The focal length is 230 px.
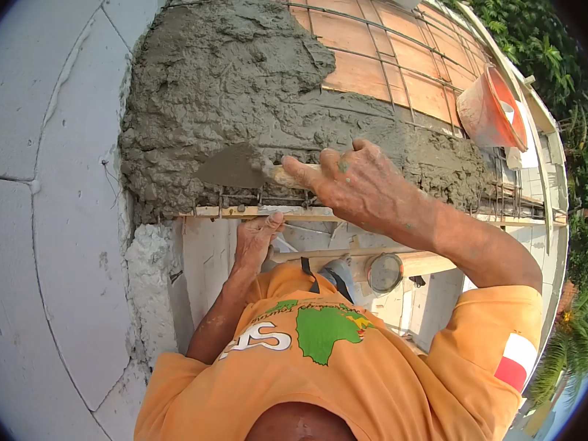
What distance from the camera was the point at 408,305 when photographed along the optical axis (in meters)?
3.866

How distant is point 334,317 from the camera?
0.269m

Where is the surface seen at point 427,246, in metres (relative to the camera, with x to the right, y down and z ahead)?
(0.128, 0.025, 0.189)

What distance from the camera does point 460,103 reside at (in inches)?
16.90

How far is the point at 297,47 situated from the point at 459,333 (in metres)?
0.543

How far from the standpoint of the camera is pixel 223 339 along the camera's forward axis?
34.0 cm

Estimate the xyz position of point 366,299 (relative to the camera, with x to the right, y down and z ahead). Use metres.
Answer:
(1.300, 1.390, 3.676)

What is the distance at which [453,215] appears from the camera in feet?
0.595

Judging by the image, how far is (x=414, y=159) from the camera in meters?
0.410

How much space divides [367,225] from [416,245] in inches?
2.12

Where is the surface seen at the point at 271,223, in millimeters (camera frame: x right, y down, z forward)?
(-38, 5, 381)

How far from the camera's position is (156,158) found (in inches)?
12.83

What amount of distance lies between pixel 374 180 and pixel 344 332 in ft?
0.566

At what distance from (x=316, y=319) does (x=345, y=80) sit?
17.58 inches

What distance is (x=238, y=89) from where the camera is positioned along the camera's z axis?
346 mm

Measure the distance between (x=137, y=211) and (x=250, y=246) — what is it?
0.748 ft

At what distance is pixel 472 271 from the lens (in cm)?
18.3
